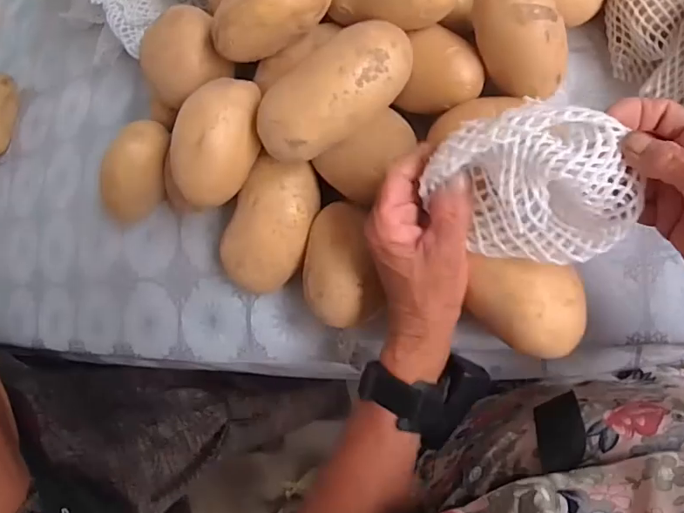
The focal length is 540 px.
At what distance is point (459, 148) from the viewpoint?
28.6 cm

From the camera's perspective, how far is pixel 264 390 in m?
0.88

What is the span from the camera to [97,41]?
558 millimetres

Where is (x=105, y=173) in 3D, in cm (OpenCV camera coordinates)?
(-22.7, -7.4, 46.5)

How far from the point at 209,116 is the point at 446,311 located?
0.21 m

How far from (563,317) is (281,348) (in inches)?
9.89

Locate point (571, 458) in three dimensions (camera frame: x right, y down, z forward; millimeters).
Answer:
(126, 118, 272)

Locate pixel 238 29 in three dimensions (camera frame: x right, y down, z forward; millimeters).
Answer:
(-82, -157, 354)

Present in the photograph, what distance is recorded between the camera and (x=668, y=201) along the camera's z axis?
10.49 inches

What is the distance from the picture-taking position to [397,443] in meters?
0.33

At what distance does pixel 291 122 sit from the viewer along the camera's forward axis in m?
0.34

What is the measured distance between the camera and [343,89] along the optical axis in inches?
13.19

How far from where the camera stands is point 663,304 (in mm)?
343

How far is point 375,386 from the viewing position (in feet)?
1.08
